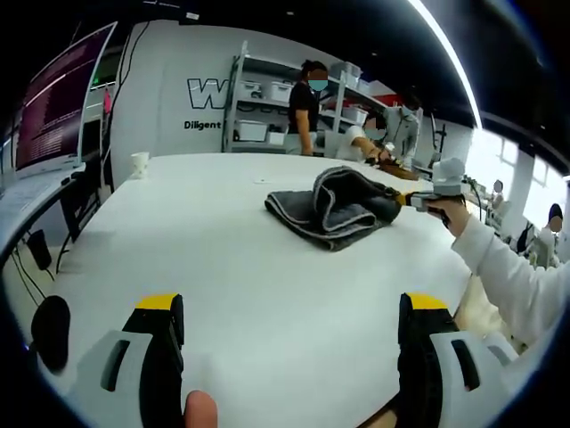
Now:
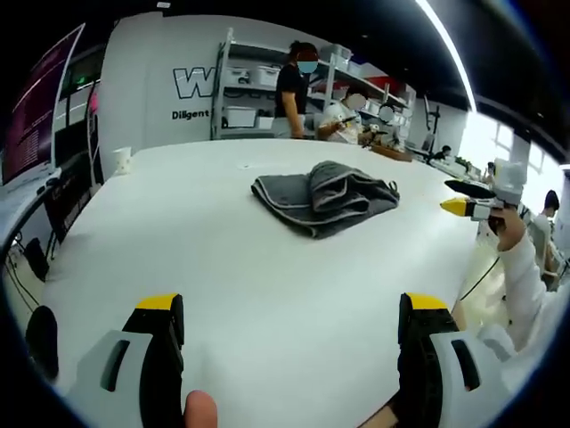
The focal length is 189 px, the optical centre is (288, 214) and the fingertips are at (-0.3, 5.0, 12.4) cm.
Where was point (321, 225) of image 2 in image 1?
[334, 239]
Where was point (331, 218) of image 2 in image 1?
[342, 232]
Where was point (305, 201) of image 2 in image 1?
[315, 215]
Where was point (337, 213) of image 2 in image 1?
[347, 228]
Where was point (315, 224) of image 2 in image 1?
[329, 238]
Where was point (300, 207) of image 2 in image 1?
[311, 221]
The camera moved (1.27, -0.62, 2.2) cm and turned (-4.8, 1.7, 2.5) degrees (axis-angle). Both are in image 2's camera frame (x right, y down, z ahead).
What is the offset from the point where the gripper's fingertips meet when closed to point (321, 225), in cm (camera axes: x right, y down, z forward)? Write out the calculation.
In image 1: (334, 239)
Lens distortion: small
With the camera's turn undone = (334, 239) rotated by (4.8, -1.7, -2.5) degrees = (328, 221)
Disparity in x = 328 − 321 = 7 px, too small to triangulate
Depth ≈ 28.6 cm
Right of the camera = (x − centre x) × depth ÷ focal length = (321 − 288) × 28.6 ÷ 189 = 5.0 cm
Down from the camera = (y − centre y) × depth ÷ focal length = (225 − 214) × 28.6 ÷ 189 = 1.7 cm
Offset = (right, down, depth) − fingertips = (5.0, 1.7, 28.6) − (-0.3, 5.0, 12.4) = (5.3, -3.3, 16.2) cm
Between the fingers? no
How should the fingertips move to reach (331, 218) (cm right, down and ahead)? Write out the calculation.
In image 1: (342, 232)
Lens distortion: small
With the camera's turn undone = (342, 232) rotated by (4.8, -1.7, -2.5) degrees = (336, 214)
Disparity in x = 336 − 331 = 5 px, too small to triangulate
Depth ≈ 29.3 cm
Right of the camera = (x − centre x) × depth ÷ focal length = (331 − 288) × 29.3 ÷ 189 = 6.7 cm
Down from the camera = (y − centre y) × depth ÷ focal length = (218 − 214) × 29.3 ÷ 189 = 0.6 cm
Offset = (right, down, depth) − fingertips = (6.7, 0.6, 29.3) − (-0.3, 5.0, 12.4) = (7.0, -4.4, 16.9) cm
Between the fingers? no
